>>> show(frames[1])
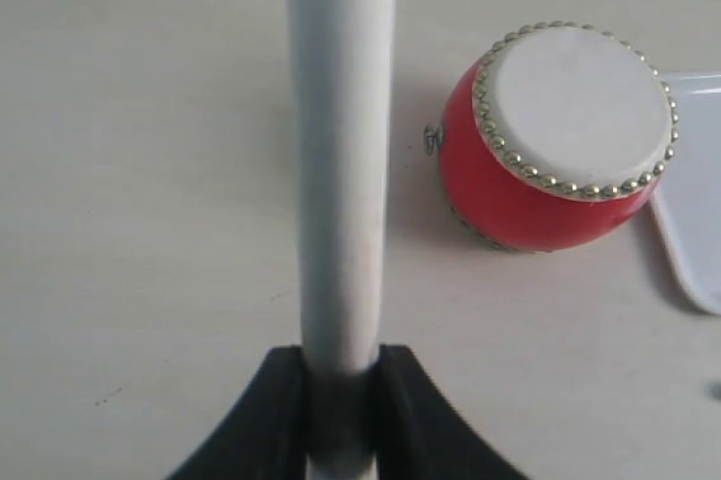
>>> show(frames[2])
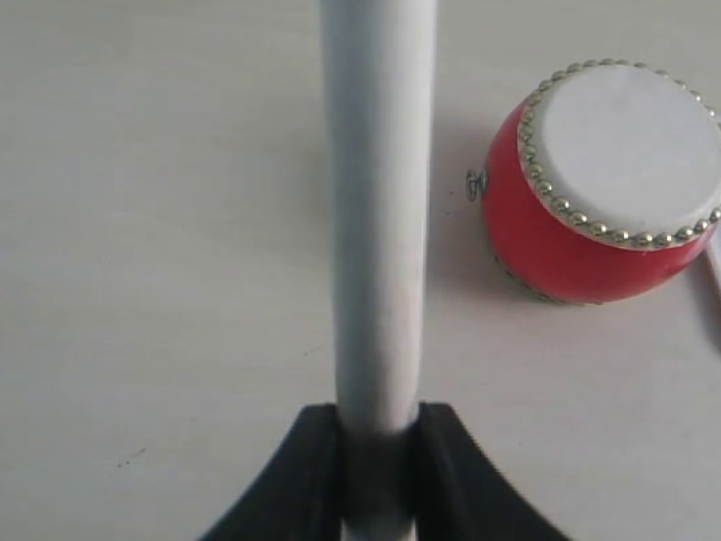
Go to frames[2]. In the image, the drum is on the right.
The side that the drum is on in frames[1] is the right.
